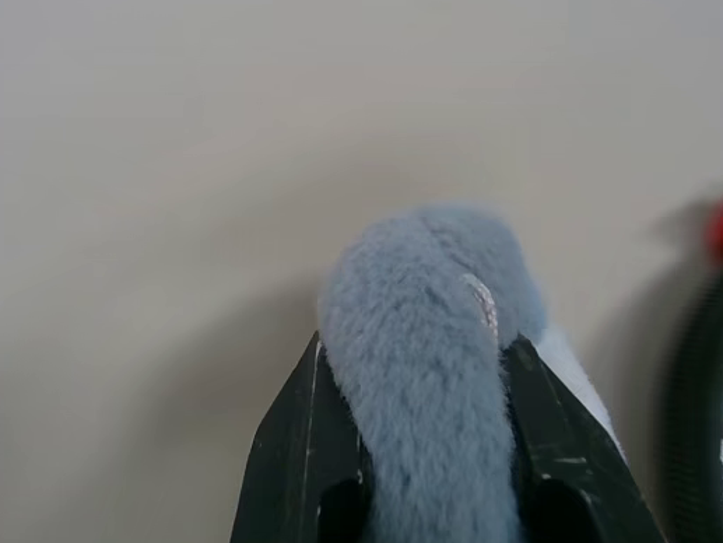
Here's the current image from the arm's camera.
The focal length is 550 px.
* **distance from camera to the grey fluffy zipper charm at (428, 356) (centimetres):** 6.8
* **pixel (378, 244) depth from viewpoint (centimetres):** 8.2
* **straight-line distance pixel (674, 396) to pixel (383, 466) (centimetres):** 10.2
